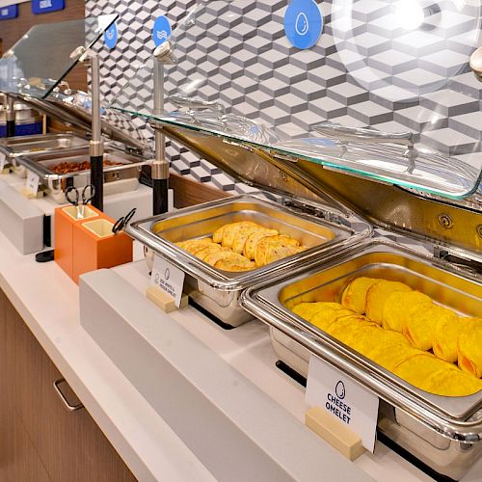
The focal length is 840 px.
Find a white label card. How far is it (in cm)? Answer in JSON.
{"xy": [343, 400], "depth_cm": 110.7}
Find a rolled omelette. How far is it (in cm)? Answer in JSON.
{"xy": [420, 368], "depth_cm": 112.6}
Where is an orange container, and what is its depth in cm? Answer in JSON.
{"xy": [67, 234], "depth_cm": 179.7}
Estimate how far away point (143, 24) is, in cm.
243.3
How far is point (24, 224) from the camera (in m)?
1.952
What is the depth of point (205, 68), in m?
1.417
